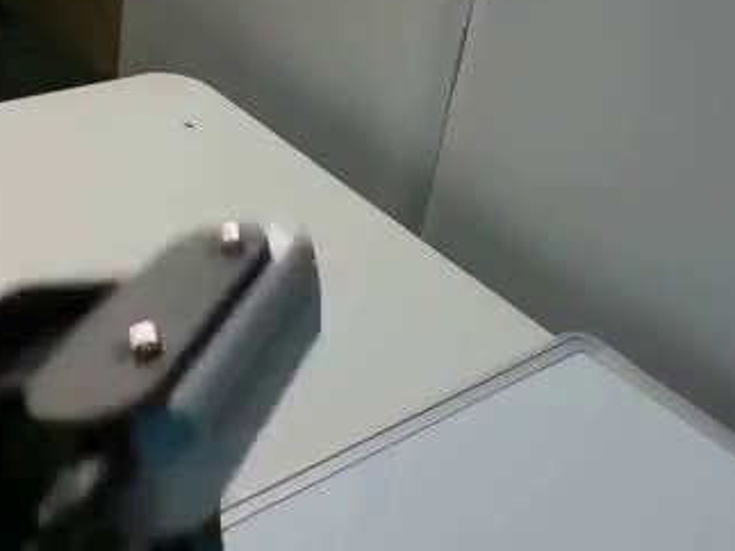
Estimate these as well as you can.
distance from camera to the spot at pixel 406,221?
About 1.05 meters.

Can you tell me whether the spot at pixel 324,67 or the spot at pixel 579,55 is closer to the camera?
The spot at pixel 579,55.

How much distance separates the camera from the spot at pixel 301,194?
About 0.99 meters.

